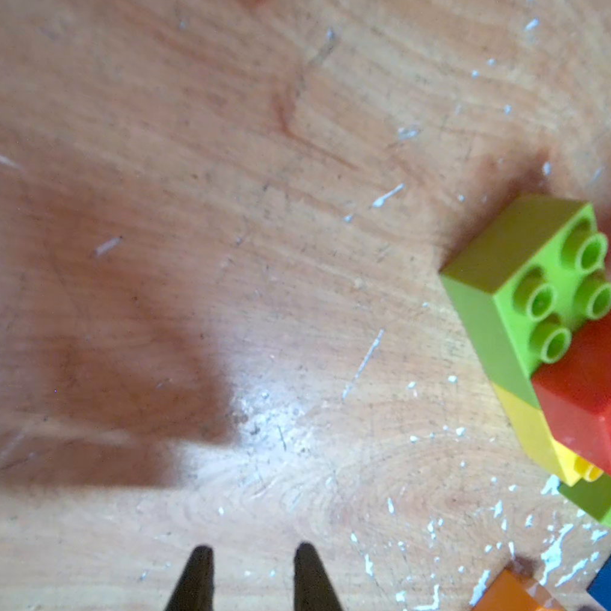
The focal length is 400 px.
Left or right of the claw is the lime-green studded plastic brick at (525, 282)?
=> right
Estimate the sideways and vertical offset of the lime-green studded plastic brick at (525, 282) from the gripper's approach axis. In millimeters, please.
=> right 67 millimetres; up 55 millimetres
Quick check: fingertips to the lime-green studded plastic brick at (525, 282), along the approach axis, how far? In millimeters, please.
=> 32 millimetres
